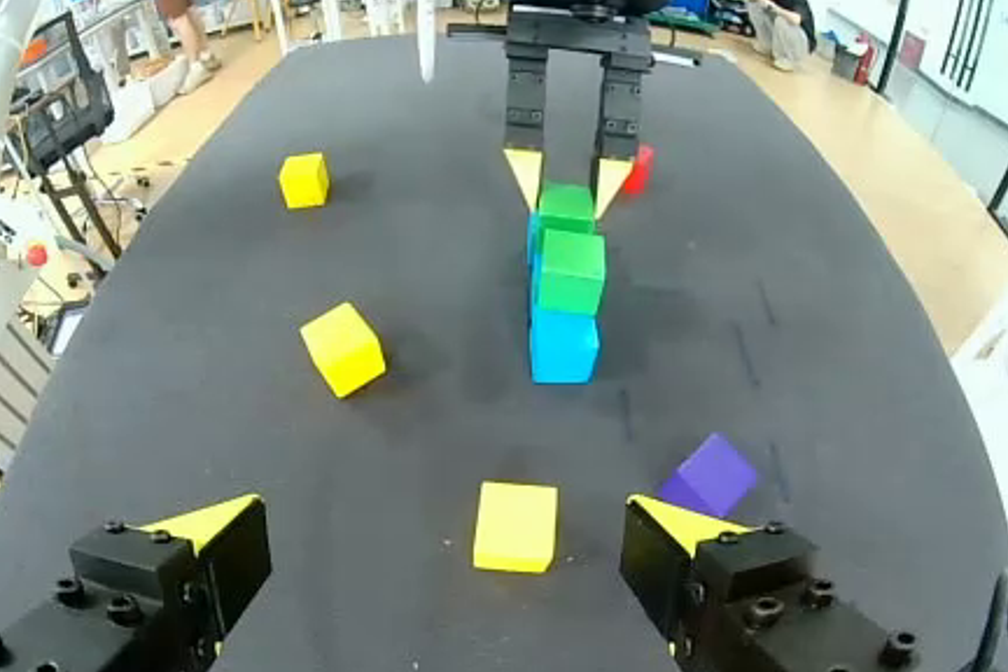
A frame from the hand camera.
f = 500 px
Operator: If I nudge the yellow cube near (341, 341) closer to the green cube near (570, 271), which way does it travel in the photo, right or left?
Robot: right
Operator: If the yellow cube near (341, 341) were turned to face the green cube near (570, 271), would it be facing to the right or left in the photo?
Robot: right
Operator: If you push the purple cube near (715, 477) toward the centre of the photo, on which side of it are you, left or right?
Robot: right
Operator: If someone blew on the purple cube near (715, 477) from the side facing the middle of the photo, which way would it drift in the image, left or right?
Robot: right
